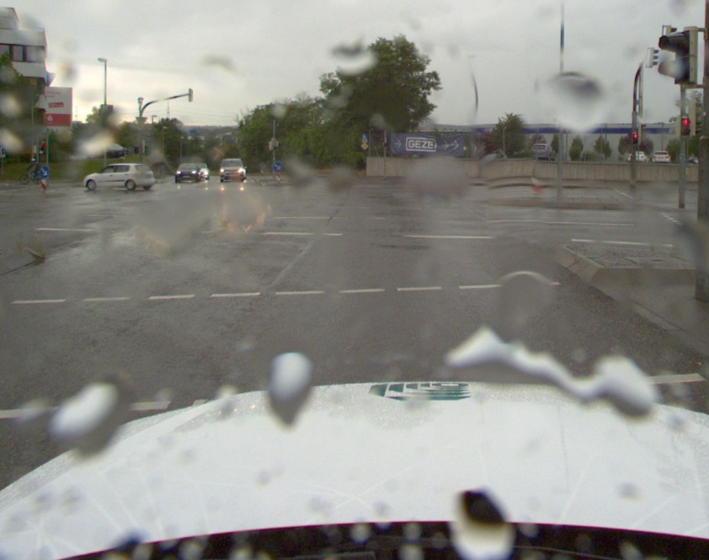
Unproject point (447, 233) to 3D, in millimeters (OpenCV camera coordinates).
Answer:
(1870, -903, 12071)

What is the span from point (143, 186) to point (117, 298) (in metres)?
28.9

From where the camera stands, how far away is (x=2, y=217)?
9.59 metres

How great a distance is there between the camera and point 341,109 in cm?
5689

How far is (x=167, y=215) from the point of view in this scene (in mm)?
18950

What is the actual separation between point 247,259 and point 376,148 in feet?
131

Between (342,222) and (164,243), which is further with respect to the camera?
(342,222)

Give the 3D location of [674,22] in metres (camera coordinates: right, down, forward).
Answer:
(3.36, -2.62, 5.74)

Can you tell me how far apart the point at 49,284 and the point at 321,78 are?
173 ft

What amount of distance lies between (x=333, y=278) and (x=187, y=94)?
1481 inches

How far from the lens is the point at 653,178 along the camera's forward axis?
31.6m

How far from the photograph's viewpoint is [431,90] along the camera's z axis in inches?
1955

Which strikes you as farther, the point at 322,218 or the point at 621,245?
the point at 322,218

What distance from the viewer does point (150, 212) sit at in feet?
63.0

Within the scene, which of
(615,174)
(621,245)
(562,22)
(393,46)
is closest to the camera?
(621,245)

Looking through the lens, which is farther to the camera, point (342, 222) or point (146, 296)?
point (342, 222)

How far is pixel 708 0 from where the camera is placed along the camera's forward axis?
5.59m

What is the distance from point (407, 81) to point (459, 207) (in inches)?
1252

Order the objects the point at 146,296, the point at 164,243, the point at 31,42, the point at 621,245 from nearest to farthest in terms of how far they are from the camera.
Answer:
the point at 146,296 < the point at 621,245 < the point at 164,243 < the point at 31,42

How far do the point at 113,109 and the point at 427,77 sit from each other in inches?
934

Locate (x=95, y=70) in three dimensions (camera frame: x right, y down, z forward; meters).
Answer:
(-16.37, -13.05, 38.28)

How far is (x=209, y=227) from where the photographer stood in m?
14.4

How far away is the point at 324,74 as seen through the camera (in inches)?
2218
